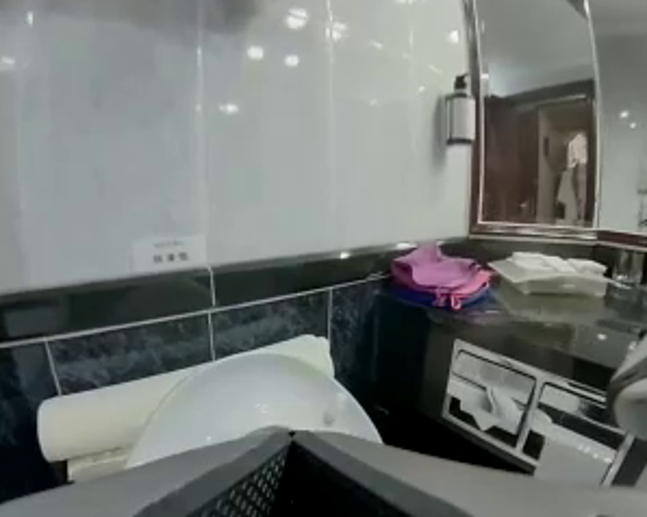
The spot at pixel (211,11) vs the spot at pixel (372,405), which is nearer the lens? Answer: The spot at pixel (211,11) is closer to the camera.
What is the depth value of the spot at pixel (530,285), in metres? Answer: Estimated at 0.661 m.
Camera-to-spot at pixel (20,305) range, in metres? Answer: It's 0.307 m away.
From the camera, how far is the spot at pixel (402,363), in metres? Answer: Around 0.645 m.
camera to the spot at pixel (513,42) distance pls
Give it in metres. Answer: Close to 0.772 m.
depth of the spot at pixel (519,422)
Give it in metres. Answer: 0.453 m from the camera.
